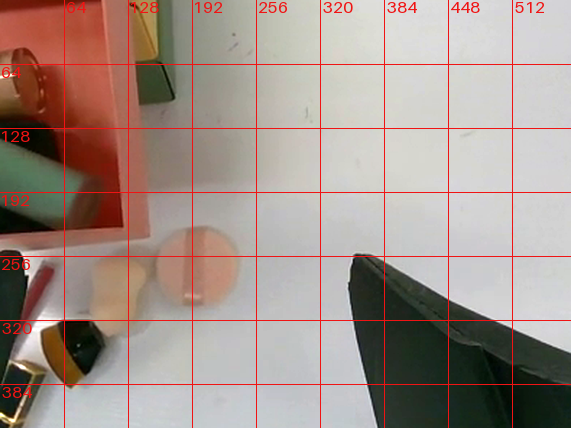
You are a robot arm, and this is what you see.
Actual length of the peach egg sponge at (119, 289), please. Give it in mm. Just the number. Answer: 58
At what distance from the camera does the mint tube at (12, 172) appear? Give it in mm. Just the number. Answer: 267
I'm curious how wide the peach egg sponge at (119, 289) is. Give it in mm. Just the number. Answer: 36
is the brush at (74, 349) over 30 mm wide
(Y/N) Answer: Y
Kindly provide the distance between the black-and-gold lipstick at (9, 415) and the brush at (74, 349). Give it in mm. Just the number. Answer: 65
